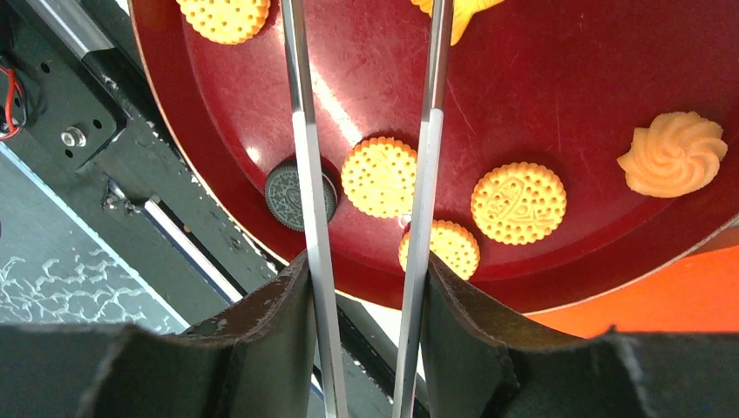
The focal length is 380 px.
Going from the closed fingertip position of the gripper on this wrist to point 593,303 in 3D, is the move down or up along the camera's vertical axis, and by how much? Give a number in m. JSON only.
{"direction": "down", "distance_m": 0.042}

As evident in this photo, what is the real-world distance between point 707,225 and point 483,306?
160mm

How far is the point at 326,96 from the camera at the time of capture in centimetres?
20.2

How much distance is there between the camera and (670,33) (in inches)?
6.18

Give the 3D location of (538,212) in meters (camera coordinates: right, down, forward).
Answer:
(0.088, 0.002, 0.199)

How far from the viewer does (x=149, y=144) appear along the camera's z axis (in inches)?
9.72

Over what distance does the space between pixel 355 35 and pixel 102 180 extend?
213 mm

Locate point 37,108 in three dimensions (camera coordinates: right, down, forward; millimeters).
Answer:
(-216, -65, 240)

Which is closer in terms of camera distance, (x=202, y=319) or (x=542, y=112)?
(x=542, y=112)

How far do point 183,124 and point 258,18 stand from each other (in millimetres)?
75

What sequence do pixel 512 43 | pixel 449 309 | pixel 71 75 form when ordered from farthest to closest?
pixel 71 75, pixel 512 43, pixel 449 309

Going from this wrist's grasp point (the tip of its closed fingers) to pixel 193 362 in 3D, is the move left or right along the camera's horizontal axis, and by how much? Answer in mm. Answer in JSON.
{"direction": "left", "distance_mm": 19}

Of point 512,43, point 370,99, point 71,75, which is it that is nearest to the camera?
point 512,43

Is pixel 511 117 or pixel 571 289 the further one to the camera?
pixel 571 289

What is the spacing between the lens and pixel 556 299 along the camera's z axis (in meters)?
0.21

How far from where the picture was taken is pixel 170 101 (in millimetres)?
204

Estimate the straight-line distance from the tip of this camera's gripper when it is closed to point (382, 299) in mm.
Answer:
101

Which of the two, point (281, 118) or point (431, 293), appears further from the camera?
point (281, 118)

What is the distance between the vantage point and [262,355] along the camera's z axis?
0.06 metres

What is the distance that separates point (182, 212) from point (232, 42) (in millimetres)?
137

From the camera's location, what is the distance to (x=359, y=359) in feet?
1.03

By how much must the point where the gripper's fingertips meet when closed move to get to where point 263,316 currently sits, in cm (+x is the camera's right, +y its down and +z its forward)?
(-2.1, 0.6, -7.0)

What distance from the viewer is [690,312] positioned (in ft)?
0.73

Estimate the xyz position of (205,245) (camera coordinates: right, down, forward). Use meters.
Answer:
(-0.126, 0.027, 0.282)

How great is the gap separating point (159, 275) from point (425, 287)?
0.891 ft

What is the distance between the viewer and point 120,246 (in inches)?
11.72

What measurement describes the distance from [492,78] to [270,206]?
146 mm
